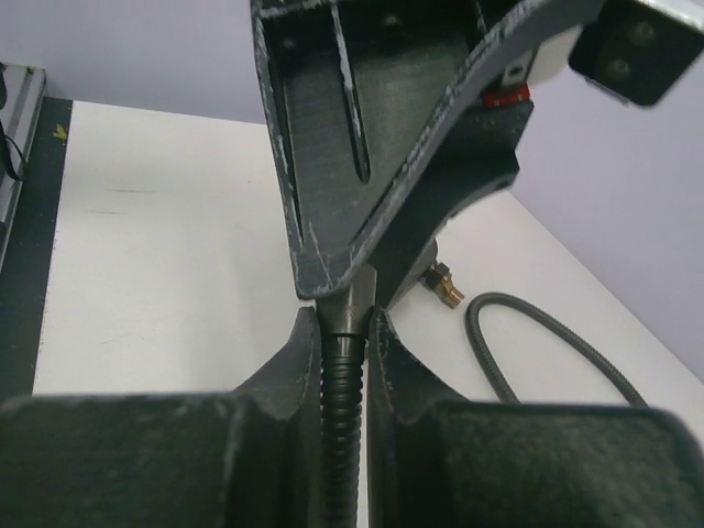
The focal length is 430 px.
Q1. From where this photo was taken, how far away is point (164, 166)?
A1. 51.9 cm

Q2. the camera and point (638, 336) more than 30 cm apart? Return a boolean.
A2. true

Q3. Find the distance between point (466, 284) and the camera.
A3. 53.5 cm

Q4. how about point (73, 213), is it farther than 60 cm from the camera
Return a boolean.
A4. false

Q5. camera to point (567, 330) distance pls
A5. 51.1 cm

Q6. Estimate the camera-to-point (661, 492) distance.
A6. 3.0 cm

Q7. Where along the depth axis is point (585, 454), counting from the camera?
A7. 3.2 cm

